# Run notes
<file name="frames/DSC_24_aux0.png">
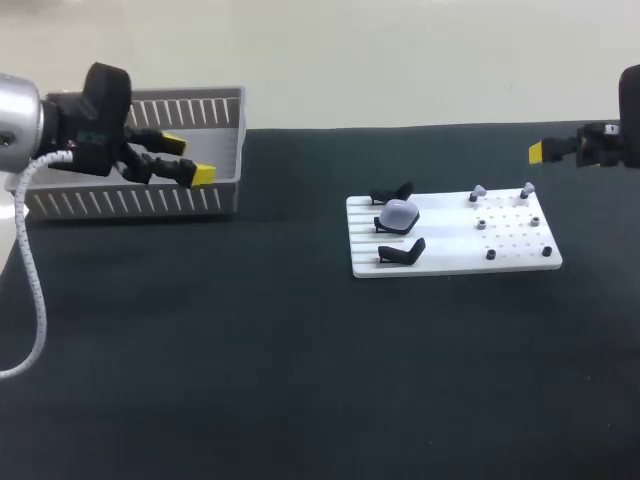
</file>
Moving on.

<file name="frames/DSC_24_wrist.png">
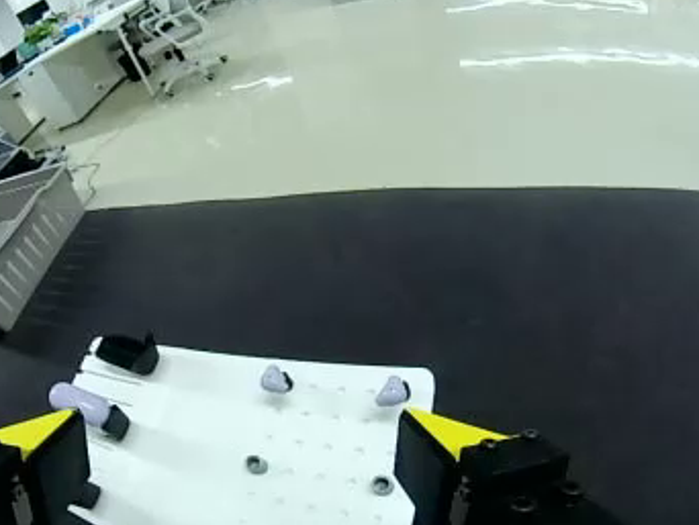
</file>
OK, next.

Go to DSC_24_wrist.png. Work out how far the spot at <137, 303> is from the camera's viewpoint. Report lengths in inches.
Depth: 14.7 inches.
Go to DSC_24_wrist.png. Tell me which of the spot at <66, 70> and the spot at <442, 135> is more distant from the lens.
The spot at <66, 70> is the more distant one.
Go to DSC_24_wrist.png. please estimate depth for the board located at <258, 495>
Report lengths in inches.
9.2 inches, roughly.
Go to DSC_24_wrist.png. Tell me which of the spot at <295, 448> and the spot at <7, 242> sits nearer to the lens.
The spot at <295, 448> is closer.
